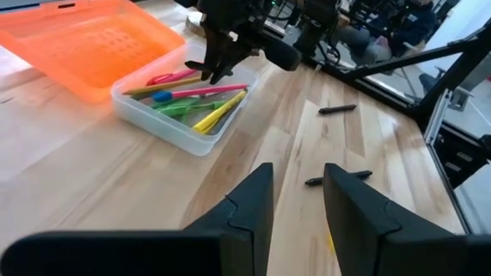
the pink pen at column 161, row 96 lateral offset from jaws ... 0.16 metres left.
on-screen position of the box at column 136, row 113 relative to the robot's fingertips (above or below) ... Above.
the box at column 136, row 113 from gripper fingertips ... 0.26 metres.
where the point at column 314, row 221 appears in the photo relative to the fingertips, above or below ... Below.
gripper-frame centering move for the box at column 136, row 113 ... 0.17 metres left, then 0.03 metres down.
